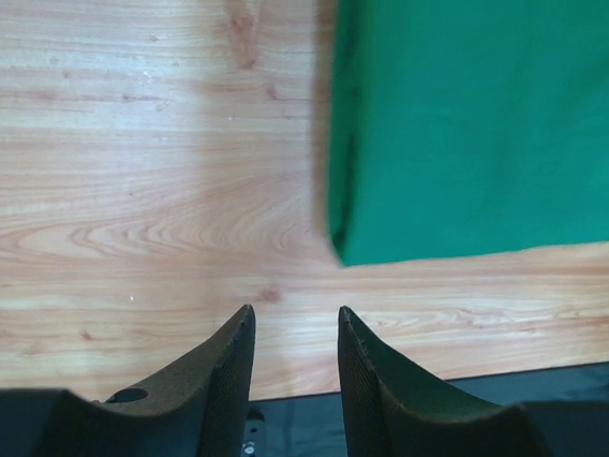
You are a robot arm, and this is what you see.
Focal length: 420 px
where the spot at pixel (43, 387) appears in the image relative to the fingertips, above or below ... below
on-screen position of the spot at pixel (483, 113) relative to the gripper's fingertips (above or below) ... above
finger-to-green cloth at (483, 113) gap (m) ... 0.179
